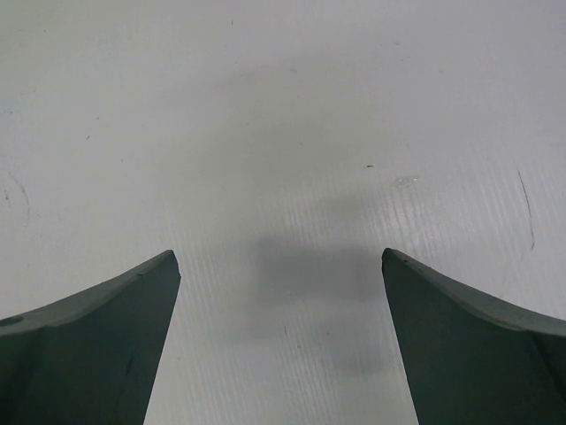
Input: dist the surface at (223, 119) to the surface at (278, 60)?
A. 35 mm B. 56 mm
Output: B
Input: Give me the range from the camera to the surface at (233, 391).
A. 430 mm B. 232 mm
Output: B
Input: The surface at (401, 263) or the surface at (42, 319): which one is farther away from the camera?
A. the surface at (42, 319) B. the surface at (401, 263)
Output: B
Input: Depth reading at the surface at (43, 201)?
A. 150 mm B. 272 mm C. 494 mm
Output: B
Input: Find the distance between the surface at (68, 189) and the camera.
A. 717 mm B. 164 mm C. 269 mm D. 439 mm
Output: C
